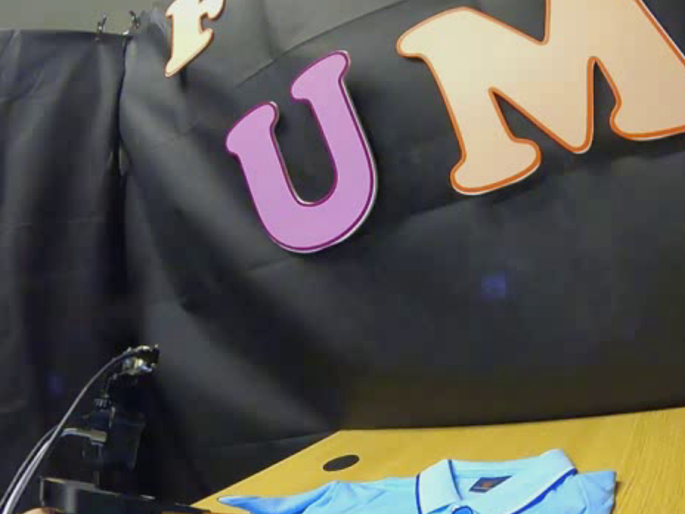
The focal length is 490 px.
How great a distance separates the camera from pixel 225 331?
0.840m

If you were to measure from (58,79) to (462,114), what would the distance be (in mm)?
969

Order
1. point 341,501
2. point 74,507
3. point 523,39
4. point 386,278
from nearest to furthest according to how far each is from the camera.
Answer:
point 74,507 → point 341,501 → point 523,39 → point 386,278

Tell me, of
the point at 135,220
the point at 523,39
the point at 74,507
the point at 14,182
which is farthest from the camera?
the point at 135,220

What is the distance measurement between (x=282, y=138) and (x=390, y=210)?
9.48 inches

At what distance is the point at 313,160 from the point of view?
712 mm

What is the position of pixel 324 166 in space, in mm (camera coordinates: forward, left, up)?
(702, 30, 156)

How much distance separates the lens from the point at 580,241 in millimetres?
506

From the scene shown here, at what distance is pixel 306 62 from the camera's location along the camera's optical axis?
717mm

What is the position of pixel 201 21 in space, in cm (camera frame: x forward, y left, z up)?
(87.8, 31.5, 59.5)

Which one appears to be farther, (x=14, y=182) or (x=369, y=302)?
(x=14, y=182)

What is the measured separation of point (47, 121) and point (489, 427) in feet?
3.717

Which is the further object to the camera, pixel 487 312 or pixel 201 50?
pixel 201 50

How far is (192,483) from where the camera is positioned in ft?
2.937

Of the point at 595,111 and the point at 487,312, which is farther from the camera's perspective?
the point at 487,312

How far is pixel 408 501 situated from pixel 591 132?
51.5cm

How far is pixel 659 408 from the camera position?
17.83 inches

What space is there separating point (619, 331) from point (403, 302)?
0.293 meters

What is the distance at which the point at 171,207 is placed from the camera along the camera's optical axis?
0.902 metres

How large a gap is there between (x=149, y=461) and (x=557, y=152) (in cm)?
96.9

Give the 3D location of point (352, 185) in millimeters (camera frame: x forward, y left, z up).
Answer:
(671, -12, 117)

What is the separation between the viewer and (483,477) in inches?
16.81

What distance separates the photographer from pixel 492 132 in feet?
1.829
